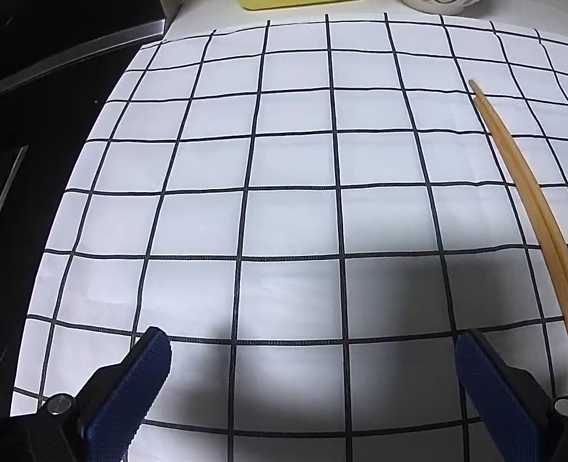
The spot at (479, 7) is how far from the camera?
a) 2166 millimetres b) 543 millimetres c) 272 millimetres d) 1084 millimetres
c) 272 millimetres
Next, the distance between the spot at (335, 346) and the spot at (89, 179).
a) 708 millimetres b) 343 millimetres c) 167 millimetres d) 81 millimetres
c) 167 millimetres
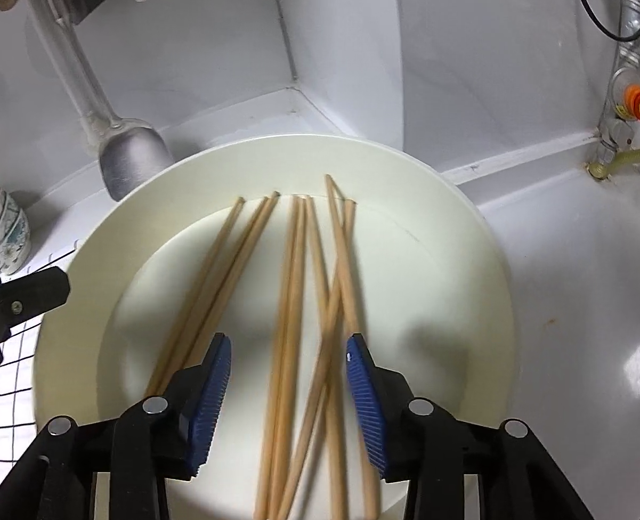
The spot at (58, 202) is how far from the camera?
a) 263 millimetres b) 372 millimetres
b) 372 millimetres
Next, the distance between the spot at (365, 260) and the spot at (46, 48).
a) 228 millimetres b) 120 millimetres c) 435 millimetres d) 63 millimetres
c) 435 millimetres
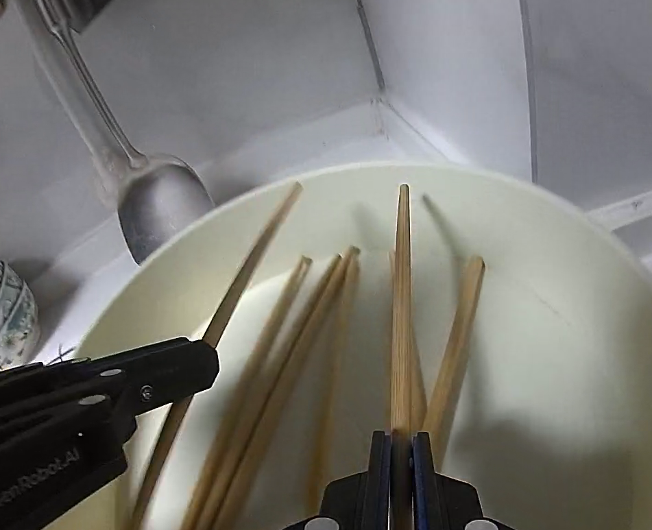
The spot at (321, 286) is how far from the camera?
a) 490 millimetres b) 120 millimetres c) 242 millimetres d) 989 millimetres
c) 242 millimetres
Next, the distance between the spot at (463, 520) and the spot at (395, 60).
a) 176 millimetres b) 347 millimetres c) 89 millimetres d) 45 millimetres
b) 347 millimetres
